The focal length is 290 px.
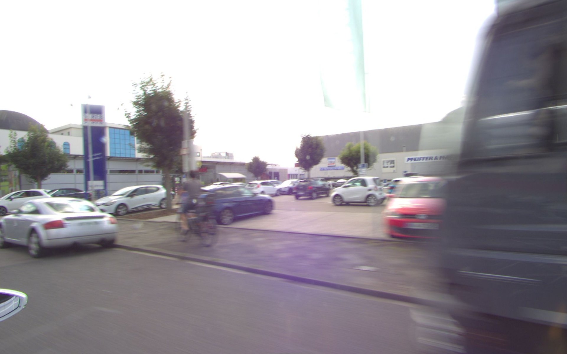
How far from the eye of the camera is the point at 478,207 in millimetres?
1581

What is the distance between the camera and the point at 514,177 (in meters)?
1.48

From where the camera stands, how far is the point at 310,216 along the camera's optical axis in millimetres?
11761

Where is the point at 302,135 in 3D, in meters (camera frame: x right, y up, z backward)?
(1.82, 4.38, -28.25)

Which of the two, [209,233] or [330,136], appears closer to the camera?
[209,233]

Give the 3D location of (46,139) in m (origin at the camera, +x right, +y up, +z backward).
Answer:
(-20.98, 3.61, -25.65)

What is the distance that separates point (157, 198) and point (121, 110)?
17.5 feet

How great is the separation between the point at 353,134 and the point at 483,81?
65.8 meters

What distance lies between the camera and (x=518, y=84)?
8.02ft

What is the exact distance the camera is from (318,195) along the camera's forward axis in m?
22.6

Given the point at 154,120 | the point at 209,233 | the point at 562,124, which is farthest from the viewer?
the point at 154,120

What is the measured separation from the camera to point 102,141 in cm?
1682

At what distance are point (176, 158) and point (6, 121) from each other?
66.0 metres

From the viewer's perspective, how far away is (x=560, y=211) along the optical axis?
140 cm

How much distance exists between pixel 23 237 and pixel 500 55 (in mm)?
9568

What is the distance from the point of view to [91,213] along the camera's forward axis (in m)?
7.35

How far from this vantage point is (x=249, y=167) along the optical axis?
5136 cm

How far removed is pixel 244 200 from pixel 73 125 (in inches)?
2903

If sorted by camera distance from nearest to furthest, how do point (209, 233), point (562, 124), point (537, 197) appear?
point (562, 124) → point (537, 197) → point (209, 233)

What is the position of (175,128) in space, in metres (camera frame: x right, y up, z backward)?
(-5.56, 2.68, -14.90)

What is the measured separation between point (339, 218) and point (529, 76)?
8994 mm

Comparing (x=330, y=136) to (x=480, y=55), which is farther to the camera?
(x=330, y=136)

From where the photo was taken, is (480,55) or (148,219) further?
(148,219)
